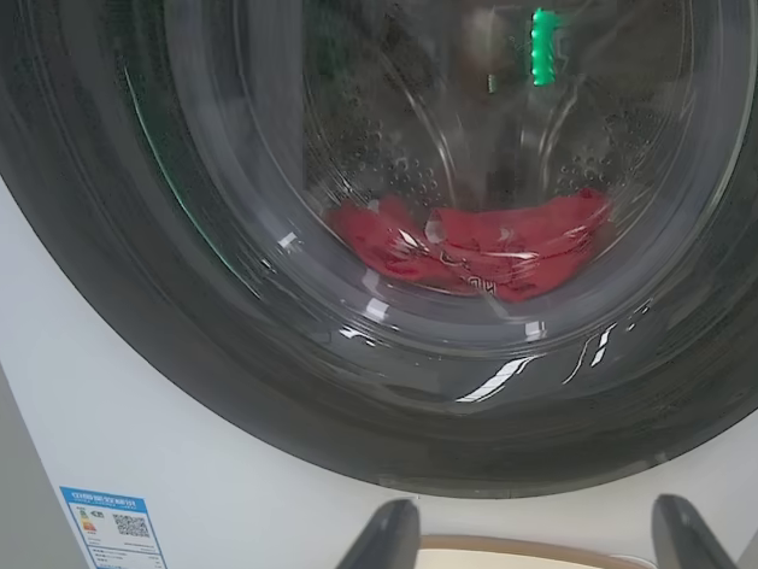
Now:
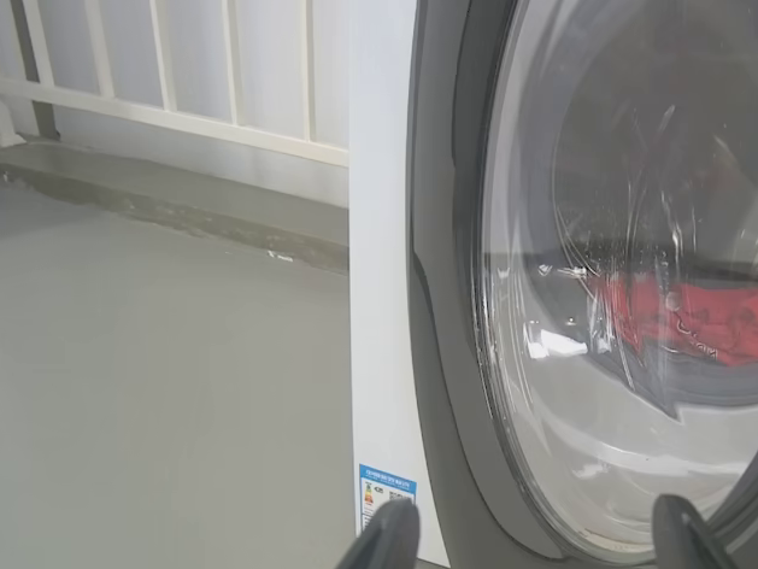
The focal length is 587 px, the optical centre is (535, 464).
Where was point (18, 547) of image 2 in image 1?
out of view
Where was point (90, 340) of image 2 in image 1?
out of view
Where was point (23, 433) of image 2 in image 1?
out of view
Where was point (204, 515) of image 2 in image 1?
out of view
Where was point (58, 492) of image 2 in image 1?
out of view
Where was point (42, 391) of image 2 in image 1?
out of view
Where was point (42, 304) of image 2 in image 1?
out of view
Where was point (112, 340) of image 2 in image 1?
out of view
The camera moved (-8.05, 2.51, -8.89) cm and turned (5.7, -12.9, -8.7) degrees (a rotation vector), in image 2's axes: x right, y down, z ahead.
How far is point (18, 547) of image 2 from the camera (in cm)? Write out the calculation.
Same point in image 1: out of view, so can't triangulate
Estimated depth: about 65.5 cm
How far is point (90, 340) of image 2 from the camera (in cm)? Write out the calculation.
Same point in image 1: out of view, so can't triangulate
Estimated depth: about 102.4 cm
